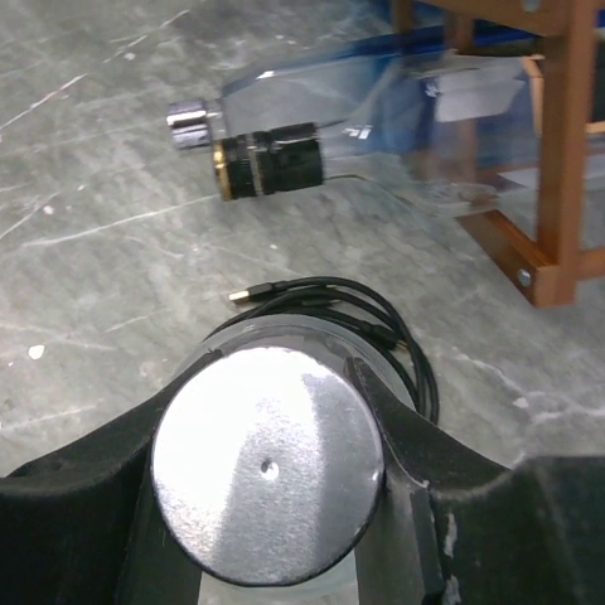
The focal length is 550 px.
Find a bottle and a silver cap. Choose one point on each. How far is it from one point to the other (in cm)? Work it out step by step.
Bottle: at (421, 126), depth: about 23.1 cm
Silver cap: at (265, 444), depth: about 7.9 cm
Difference in the image plane: about 10.9 cm
Depth difference = 23.1 - 7.9 = 15.2 cm
Straight-line distance = sqrt(difference in the image plane^2 + depth difference^2) = sqrt(10.9^2 + 15.2^2) = 18.7 cm
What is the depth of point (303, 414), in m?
0.08
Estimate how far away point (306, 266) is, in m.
0.39
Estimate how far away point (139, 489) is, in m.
0.07
